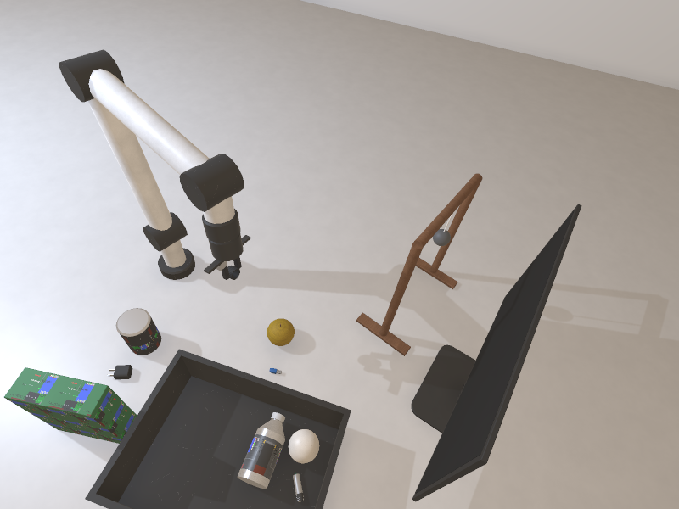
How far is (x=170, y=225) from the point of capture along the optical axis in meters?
1.005

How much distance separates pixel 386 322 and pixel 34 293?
0.937 meters

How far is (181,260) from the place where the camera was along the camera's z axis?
1.106 metres

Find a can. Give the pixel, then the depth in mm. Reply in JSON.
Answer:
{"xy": [138, 331], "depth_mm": 905}

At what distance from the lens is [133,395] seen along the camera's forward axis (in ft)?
3.027

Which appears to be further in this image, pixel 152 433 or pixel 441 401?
pixel 441 401

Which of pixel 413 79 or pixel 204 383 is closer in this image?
pixel 204 383

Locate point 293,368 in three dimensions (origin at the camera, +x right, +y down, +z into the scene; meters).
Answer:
(-0.116, 0.287, 1.000)

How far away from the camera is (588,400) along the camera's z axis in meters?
1.024

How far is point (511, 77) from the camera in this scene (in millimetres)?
2097

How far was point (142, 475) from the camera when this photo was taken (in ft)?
2.703

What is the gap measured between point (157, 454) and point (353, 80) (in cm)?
172.1

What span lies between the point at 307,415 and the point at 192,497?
27.9cm

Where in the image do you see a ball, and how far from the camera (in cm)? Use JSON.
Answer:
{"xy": [303, 446], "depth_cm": 82.8}

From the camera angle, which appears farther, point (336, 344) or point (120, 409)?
point (336, 344)

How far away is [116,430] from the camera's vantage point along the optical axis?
79.5cm

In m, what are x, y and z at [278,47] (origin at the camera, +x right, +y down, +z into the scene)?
(-0.313, -1.072, 2.054)

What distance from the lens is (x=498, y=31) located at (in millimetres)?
2261

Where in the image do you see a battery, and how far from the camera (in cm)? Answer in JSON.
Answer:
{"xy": [298, 488], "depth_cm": 82.5}

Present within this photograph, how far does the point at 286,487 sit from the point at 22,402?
0.522 m
